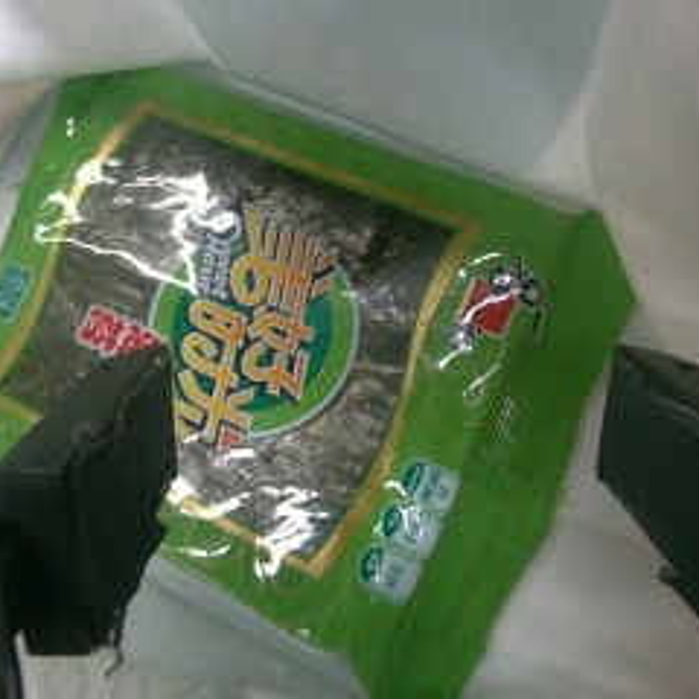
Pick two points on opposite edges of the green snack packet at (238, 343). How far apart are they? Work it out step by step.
Real span ≈ 14.5 cm
Opposite edges: (8, 239), (560, 489)
Apparent span = √((560 - 8)² + (489 - 239)²) = 606 px
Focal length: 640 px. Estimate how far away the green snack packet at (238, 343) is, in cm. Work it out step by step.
Depth = focal length × real span / apparent span = 640 × 14.5 / 606 = 15.3 cm
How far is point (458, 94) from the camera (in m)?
0.136
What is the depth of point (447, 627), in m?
0.134
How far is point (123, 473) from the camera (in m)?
0.078
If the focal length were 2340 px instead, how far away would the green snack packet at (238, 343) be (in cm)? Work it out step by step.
Depth = focal length × real span / apparent span = 2340 × 14.5 / 606 = 56.0 cm
